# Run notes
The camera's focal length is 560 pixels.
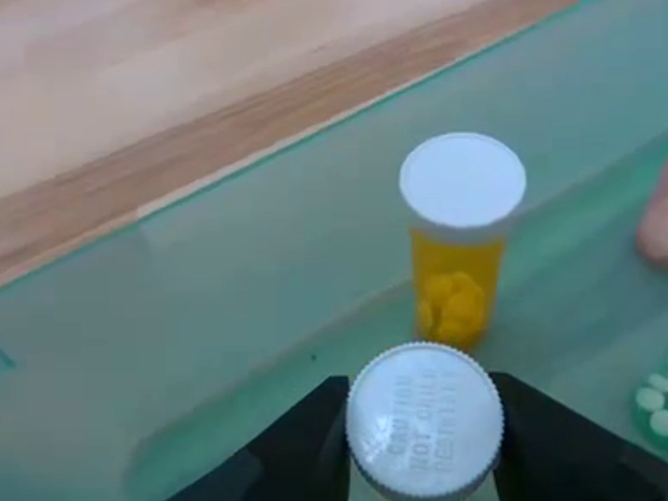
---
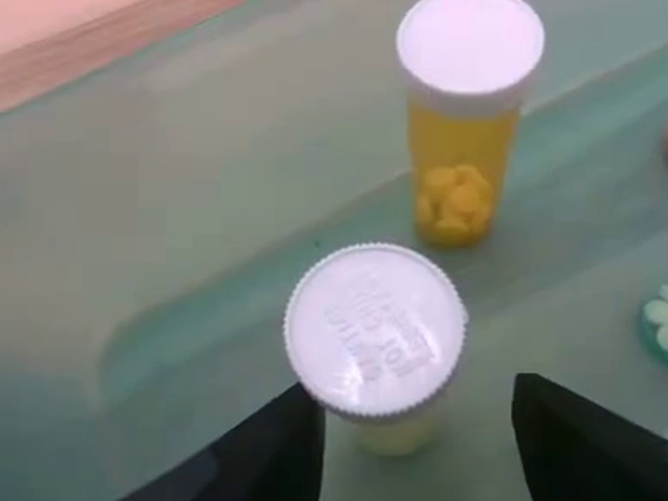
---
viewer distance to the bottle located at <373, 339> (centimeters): 8.8
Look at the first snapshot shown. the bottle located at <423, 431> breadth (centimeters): 2.9
